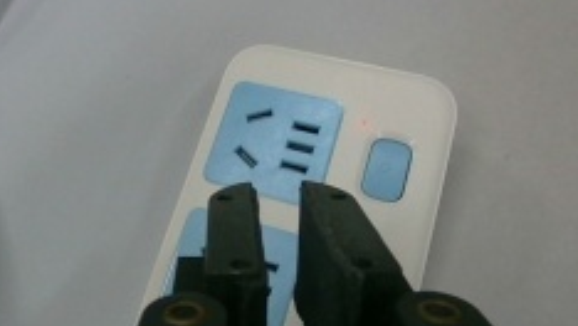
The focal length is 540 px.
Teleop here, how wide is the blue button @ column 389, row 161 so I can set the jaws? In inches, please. 0.5 inches
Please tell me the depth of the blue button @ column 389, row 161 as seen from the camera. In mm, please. 154 millimeters
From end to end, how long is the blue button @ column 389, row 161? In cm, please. 1.8 centimeters
